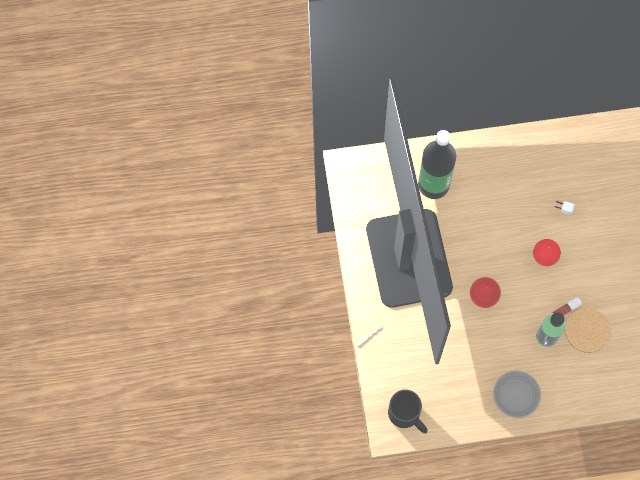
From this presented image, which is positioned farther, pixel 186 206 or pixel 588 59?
pixel 186 206

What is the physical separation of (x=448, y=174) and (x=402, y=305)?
1.056ft

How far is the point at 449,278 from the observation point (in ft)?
10.618

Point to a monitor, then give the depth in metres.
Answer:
[411, 241], 3.043 metres

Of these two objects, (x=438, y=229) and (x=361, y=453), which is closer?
(x=438, y=229)

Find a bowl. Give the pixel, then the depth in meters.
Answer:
(517, 394), 3.157 meters

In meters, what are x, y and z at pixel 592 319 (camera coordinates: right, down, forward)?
(0.628, 0.183, 3.209)

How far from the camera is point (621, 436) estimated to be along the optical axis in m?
4.069

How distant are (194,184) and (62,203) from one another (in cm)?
41.2

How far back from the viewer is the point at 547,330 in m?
3.087

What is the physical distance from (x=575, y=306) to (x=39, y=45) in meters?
2.108

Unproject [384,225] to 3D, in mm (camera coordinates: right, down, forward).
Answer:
(152, -34, 3278)

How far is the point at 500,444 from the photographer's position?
4.065 m

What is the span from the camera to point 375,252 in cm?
325.8

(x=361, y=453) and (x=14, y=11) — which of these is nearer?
(x=361, y=453)

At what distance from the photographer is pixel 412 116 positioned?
11.449 ft

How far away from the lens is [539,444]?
4.064m

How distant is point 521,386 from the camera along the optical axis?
316.2 centimetres

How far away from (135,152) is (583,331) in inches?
67.93
